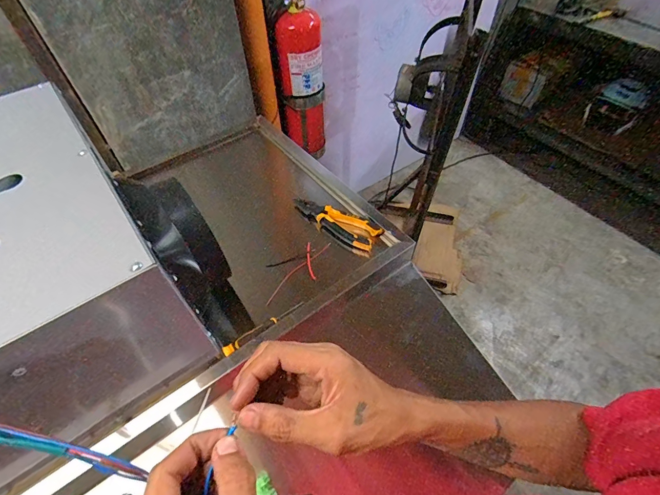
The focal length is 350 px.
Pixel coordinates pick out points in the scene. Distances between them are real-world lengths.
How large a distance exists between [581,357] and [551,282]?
1.288 ft

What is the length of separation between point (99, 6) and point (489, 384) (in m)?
1.118

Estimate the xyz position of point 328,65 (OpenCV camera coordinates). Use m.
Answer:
(-0.006, -0.841, 1.642)

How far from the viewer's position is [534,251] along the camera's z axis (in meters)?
1.953

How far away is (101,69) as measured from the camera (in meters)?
0.874

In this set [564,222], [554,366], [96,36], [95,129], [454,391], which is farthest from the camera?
[564,222]

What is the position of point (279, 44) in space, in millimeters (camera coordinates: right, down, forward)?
(-180, -724, 1261)

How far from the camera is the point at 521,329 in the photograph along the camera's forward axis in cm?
162.4

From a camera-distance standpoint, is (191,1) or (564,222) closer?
(191,1)

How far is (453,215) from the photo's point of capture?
2.101 meters

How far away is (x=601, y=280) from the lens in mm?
1810

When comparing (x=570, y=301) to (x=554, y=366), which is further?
(x=570, y=301)

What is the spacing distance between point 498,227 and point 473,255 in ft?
0.938

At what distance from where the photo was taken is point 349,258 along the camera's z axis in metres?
0.598

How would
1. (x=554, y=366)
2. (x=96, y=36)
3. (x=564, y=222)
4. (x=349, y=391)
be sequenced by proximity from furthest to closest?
(x=564, y=222)
(x=554, y=366)
(x=96, y=36)
(x=349, y=391)

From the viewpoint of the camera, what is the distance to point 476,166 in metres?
2.386

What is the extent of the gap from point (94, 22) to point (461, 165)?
6.896 ft

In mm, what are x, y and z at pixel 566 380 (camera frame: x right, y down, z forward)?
(1010, 572, 1518)

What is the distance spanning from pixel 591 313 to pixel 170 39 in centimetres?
202.8

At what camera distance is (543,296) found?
5.731 ft

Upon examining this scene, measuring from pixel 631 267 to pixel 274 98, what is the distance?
1.965 m

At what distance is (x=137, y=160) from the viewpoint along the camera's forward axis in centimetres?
104.3

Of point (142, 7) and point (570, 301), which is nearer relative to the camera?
point (142, 7)
